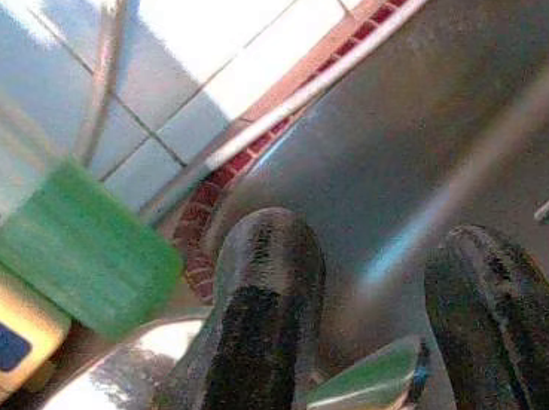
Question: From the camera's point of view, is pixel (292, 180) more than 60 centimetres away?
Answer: No

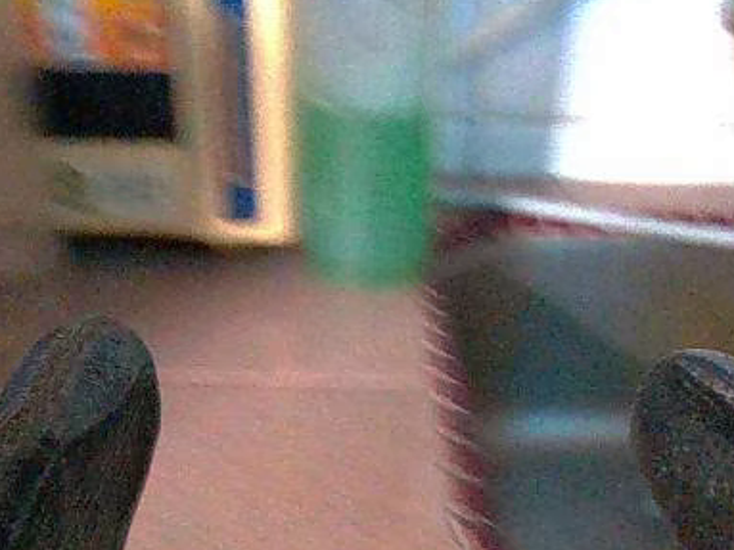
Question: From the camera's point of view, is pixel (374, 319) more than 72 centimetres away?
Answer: No

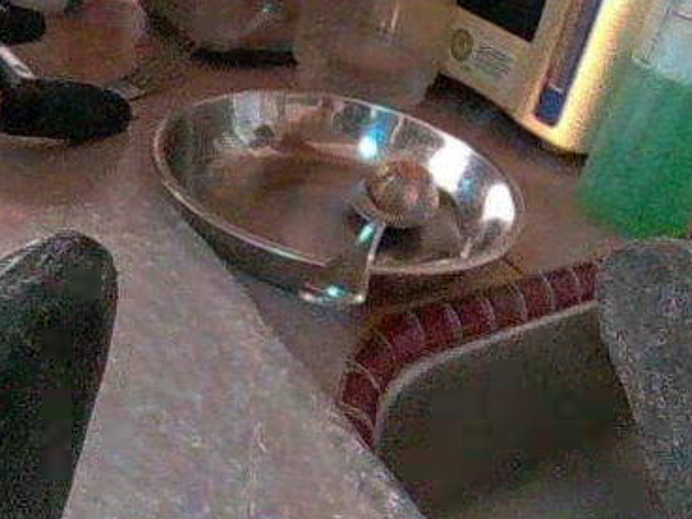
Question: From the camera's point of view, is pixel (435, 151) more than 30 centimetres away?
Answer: Yes

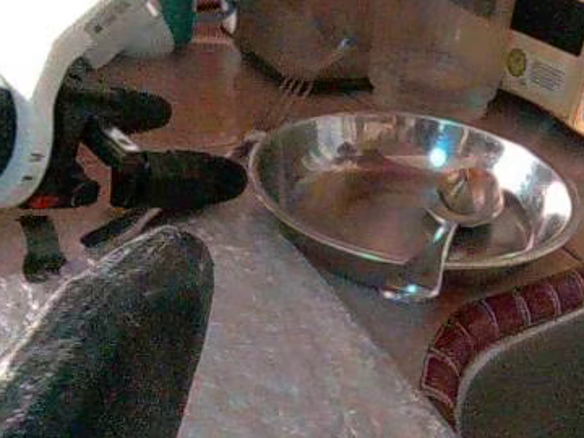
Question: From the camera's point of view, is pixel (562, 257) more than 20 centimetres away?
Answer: Yes

